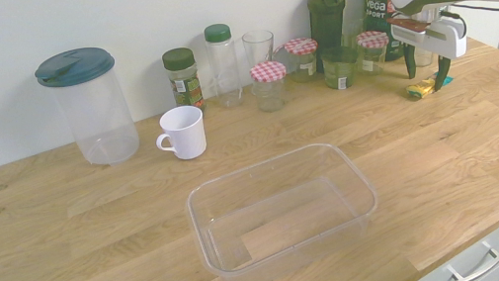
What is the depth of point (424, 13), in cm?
83.0
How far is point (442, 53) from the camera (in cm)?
85.9
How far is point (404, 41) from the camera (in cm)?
94.6
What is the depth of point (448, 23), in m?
0.82
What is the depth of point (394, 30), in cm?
95.9
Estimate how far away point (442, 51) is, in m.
0.86
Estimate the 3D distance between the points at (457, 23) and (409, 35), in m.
0.13
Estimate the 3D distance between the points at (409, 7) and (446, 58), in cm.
21.5
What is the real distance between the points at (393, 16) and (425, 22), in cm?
9.9
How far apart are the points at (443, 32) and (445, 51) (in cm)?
4.3
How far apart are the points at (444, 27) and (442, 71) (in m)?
0.11
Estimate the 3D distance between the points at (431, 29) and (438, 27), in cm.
2.4
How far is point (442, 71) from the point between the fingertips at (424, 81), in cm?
7.6
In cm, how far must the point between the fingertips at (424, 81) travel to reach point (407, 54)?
7.9
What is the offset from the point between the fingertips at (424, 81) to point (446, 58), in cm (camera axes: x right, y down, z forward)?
1.6, -3.9, -10.0
